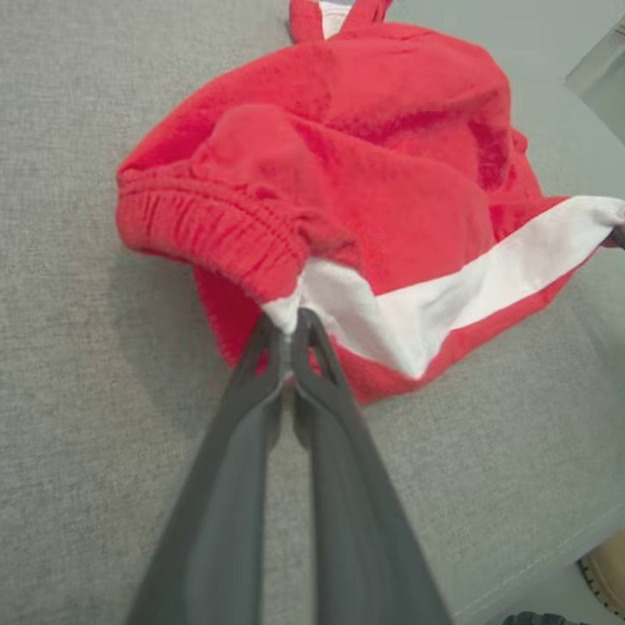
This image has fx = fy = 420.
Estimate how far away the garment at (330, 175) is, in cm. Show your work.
Actual size ~ 17.0 cm
Endpoints: (234, 71), (483, 342)
Apparent size = sqrt((483 - 234)**2 + (342 - 71)**2) = 368 px
Distance = focal length * actual size / apparent size = 420 * 17.0 / 368 = 19.4 cm
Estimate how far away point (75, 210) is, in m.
0.166
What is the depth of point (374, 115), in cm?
17.8
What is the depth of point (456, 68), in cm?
20.8
